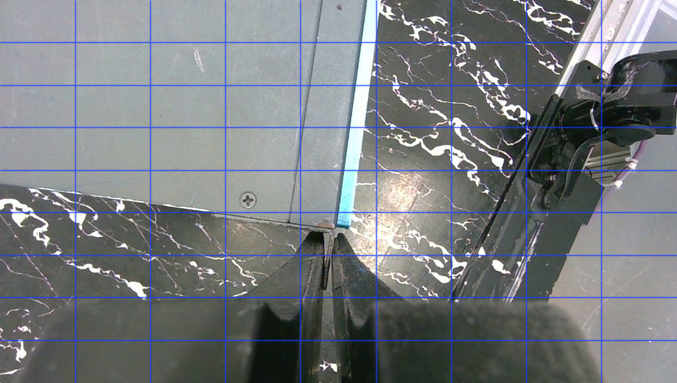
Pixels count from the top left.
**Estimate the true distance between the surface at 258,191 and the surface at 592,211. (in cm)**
~54.5 centimeters

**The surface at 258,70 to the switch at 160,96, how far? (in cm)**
~3.4 centimeters

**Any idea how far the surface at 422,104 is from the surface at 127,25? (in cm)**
~40.4 centimeters

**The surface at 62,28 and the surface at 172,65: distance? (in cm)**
~4.0 centimeters

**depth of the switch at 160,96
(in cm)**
~11.6 centimeters

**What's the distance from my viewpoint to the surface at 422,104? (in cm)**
~46.6 centimeters

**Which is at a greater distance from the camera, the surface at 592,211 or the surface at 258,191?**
the surface at 592,211

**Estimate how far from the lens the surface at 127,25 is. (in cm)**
~11.7 centimeters

